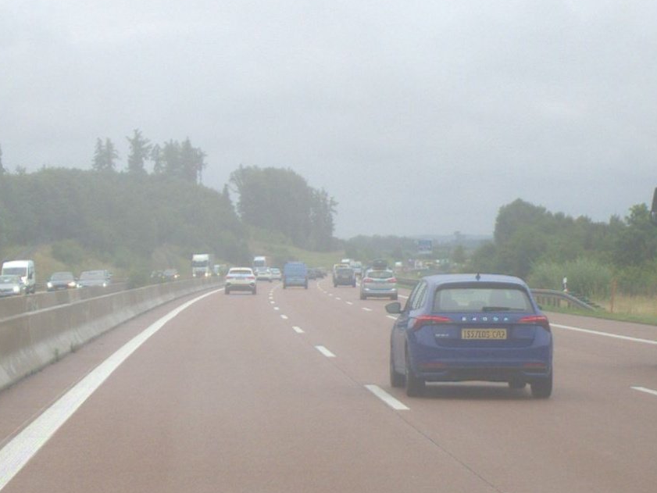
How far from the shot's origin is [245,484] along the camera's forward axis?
1865cm

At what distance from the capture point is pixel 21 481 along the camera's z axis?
18654 mm

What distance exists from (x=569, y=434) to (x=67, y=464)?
635cm

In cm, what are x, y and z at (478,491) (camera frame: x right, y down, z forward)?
(104, 169, 1855)

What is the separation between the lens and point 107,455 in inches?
848

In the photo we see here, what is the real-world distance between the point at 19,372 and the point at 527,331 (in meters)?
6.23

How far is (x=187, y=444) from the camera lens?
75.6 ft

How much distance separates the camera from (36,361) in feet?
113

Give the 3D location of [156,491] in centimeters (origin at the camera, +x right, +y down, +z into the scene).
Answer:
(-117, 166, 1813)

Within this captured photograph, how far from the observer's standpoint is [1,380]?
29.7 meters

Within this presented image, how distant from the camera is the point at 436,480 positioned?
19343 mm

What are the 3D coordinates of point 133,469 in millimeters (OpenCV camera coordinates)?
(-1447, 1648, 19823)

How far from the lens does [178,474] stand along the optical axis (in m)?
19.7

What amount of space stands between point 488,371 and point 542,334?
2.77ft

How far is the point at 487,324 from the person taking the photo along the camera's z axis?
29.8 m
